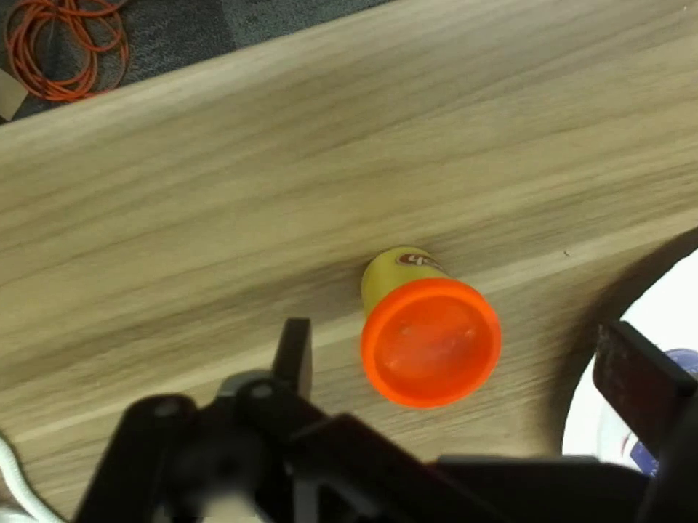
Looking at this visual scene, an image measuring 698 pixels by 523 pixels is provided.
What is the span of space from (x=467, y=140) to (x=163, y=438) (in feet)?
0.544

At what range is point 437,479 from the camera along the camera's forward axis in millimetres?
79

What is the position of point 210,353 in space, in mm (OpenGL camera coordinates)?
(-63, -42, -242)

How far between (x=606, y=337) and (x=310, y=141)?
0.127 meters

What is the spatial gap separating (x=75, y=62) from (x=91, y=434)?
113.7 cm

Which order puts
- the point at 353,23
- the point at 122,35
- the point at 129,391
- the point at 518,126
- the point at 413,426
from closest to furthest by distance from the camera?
the point at 353,23, the point at 518,126, the point at 129,391, the point at 413,426, the point at 122,35

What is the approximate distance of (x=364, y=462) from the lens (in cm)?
8.6

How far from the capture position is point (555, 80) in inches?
8.31

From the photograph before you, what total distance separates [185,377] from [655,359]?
0.192 meters

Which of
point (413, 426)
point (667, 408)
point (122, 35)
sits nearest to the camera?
point (667, 408)

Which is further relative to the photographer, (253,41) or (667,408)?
(253,41)

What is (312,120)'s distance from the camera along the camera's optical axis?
0.679 feet

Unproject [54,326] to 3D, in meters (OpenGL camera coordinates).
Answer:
(-0.125, -0.028, -0.229)

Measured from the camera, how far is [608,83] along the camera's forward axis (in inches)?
8.42

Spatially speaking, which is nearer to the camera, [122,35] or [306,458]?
[306,458]

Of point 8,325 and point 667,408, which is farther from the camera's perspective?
point 8,325

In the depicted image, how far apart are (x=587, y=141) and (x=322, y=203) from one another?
0.114 meters

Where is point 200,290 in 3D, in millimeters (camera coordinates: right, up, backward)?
(-64, -12, -229)

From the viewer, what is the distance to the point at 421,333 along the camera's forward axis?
19.0cm

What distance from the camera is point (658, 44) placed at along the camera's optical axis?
210 mm

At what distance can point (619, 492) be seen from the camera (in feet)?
0.285

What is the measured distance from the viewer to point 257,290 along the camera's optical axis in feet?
0.762
